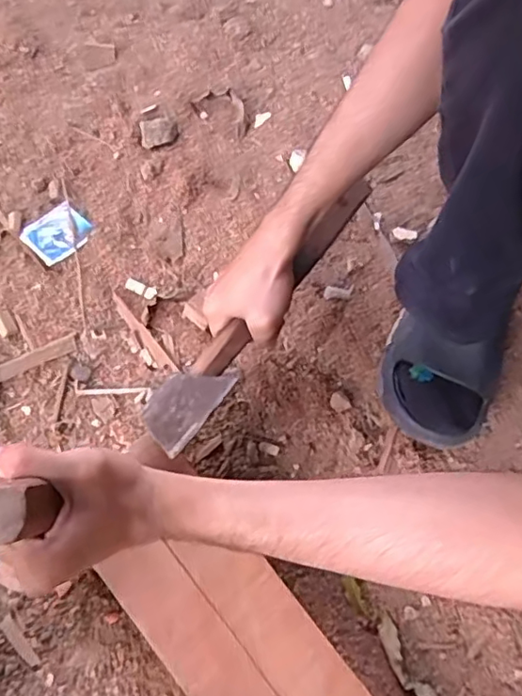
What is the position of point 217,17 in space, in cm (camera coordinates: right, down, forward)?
(-5.8, -44.3, 75.9)

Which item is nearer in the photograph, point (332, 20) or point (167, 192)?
point (167, 192)

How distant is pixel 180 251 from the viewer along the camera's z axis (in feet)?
2.14

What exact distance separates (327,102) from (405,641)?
612mm

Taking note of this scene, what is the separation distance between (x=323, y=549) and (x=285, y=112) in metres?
0.56

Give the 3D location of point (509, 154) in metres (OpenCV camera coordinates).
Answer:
(0.135, -0.105, 0.314)

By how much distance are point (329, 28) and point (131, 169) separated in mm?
342

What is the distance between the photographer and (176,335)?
0.62m

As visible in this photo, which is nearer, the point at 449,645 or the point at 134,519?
the point at 134,519

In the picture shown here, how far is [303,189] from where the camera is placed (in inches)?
18.52

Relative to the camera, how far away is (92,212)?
65.7 cm

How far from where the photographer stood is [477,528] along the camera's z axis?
0.32 metres

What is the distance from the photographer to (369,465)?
59.4 centimetres

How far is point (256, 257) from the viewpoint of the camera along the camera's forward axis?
0.50 metres

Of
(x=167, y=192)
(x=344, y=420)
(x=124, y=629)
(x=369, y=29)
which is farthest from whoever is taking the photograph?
(x=369, y=29)

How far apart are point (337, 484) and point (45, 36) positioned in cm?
69.7

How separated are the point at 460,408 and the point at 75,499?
379 millimetres

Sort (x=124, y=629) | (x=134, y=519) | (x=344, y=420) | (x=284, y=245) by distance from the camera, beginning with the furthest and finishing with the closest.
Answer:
(x=344, y=420)
(x=124, y=629)
(x=284, y=245)
(x=134, y=519)

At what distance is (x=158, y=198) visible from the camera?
0.67 meters

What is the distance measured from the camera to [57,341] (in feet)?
1.99

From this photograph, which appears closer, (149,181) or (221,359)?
(221,359)

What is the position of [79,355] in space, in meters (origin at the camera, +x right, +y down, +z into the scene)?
(-0.192, 0.008, 0.608)

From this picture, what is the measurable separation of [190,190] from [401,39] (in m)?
0.31
